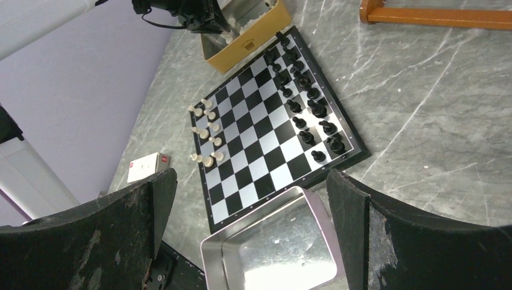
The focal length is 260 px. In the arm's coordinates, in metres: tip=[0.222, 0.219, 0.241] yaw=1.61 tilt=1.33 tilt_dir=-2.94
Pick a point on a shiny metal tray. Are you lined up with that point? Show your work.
Shiny metal tray: pixel (272, 252)
Going straight down, the gripper lands at: (362, 220)
Offset right in the image ≈ -0.131 m
Offset up in the image ≈ -0.034 m
Image right, in the arm's axes = (cos(yaw), sin(yaw)) = (cos(1.61), sin(1.61)) = (-0.039, 0.999)
Image up, in the arm's axes = (-sin(yaw), cos(yaw)) = (-0.999, -0.039)
Move = offset right × image right + offset up × image up = -0.131 × (-0.039, 0.999) + (-0.034) × (-0.999, -0.039) = (0.039, -0.130) m
Target = tip + move = (0.222, 0.219) + (0.039, -0.130) = (0.261, 0.089) m
Length of the move = √(0.039² + (-0.130)²) = 0.136 m
Lined up (within 0.02 m)? 0.136 ≥ 0.02, so no
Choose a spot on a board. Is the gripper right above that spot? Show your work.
Board: pixel (267, 164)
Going straight down, the gripper lands at: (362, 220)
Offset right in the image ≈ -0.126 m
Offset up in the image ≈ 0.094 m
Image right, in the arm's axes = (cos(yaw), sin(yaw)) = (cos(1.61), sin(1.61)) = (-0.039, 0.999)
Image up, in the arm's axes = (-sin(yaw), cos(yaw)) = (-0.999, -0.039)
Move = offset right × image right + offset up × image up = -0.126 × (-0.039, 0.999) + 0.094 × (-0.999, -0.039) = (-0.089, -0.130) m
Target = tip + move = (0.222, 0.219) + (-0.089, -0.130) = (0.133, 0.089) m
Length of the move = √((-0.089)² + (-0.130)²) = 0.158 m
Lined up (within 0.02 m)? 0.158 ≥ 0.02, so no
